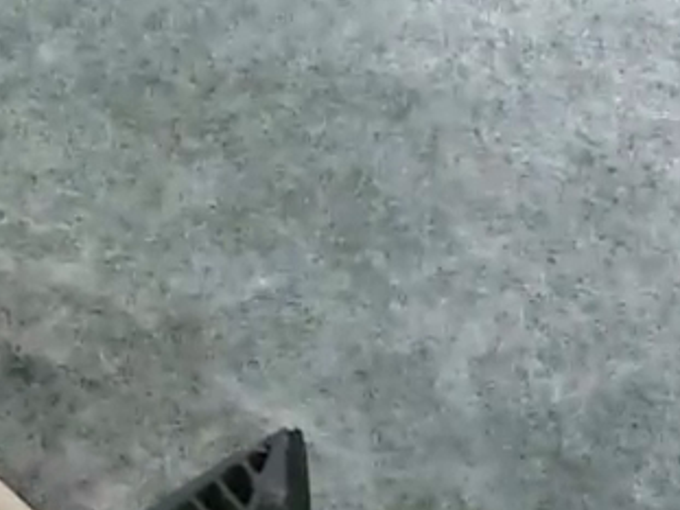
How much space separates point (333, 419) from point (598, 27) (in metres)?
0.106

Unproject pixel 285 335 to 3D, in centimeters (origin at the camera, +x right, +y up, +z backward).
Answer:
(-1.0, -1.5, -18.3)

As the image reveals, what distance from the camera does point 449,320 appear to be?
0.188m

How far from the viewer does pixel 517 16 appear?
218 mm

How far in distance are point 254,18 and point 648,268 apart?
9.5cm

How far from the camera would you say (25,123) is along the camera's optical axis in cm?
19.4

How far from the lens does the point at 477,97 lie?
0.208 meters

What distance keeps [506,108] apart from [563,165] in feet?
0.055

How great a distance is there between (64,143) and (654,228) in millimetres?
118

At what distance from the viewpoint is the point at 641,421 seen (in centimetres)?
18.4

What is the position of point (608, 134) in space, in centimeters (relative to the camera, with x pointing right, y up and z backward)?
(5.6, 2.5, -20.8)

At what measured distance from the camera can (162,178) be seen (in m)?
0.193

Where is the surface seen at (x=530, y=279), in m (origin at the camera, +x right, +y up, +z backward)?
(0.037, -0.005, -0.193)

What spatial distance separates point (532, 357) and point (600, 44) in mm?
74

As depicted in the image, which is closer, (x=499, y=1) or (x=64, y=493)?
(x=64, y=493)

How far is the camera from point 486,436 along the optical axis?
0.180 m

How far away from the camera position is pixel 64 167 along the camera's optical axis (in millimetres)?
191

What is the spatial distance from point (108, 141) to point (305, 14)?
0.050m

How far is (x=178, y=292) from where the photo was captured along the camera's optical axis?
184mm

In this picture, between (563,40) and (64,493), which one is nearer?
(64,493)
